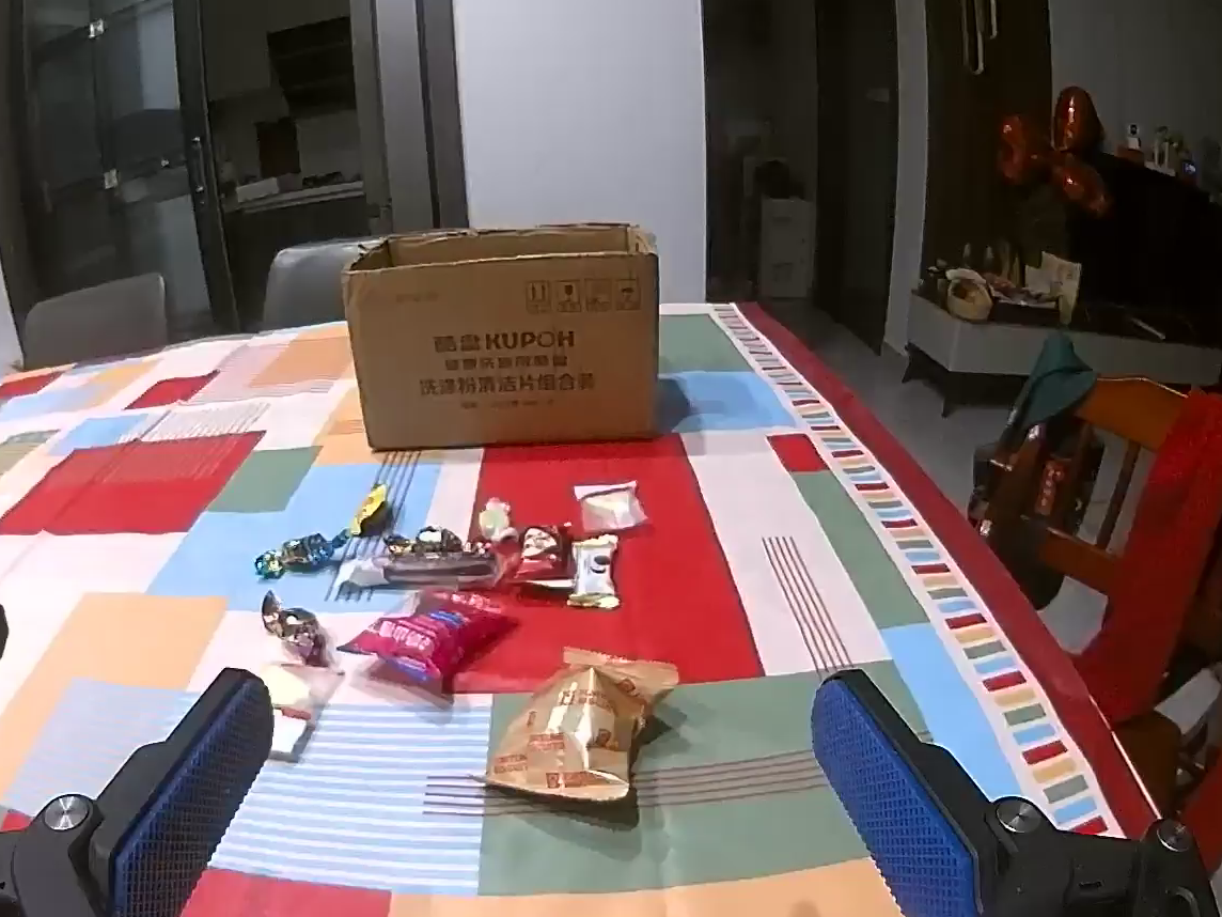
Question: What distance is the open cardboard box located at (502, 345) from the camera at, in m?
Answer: 0.476 m

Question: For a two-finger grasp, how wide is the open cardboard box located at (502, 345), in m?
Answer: 0.231 m

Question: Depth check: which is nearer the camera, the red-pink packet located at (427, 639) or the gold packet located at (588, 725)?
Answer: The gold packet

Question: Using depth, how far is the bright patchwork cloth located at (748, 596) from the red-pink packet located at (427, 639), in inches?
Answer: 6.9 in

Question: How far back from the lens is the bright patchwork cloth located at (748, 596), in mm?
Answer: 349 mm

